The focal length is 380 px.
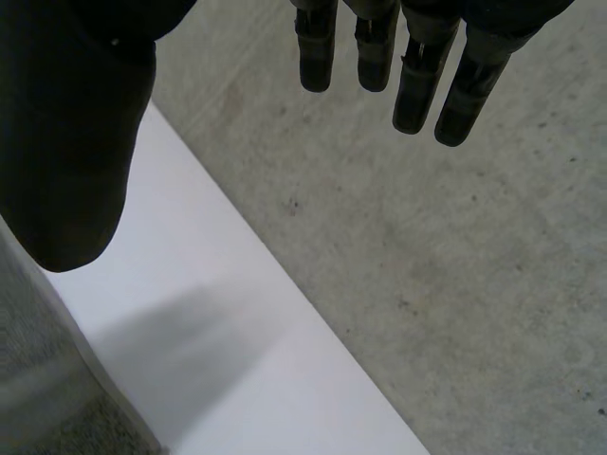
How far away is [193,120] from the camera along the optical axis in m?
0.579

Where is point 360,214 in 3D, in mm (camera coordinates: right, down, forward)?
(82, -13, 505)

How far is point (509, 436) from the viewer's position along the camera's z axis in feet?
1.550

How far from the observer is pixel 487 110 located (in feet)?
1.430

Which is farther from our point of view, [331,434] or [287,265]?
[287,265]

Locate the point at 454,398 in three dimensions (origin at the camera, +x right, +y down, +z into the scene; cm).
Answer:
(20.5, 23.1, 49.1)

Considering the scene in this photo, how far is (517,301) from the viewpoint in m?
0.450

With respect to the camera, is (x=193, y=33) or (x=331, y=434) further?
(x=193, y=33)

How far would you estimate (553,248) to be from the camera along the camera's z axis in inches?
16.90

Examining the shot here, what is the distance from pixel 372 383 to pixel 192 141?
44.9cm

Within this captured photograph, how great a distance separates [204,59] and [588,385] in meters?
0.664

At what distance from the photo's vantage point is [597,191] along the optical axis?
407 mm

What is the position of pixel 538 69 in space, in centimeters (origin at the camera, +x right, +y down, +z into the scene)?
(26.6, -17.3, 41.4)

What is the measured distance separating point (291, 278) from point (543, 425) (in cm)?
36.8

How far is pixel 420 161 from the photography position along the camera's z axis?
47.0cm

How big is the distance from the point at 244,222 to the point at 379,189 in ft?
0.653

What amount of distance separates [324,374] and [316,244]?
174 mm

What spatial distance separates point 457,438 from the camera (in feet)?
1.629

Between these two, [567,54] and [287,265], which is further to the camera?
[287,265]

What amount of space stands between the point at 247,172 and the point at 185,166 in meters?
0.088

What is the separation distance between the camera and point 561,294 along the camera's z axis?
0.432 meters
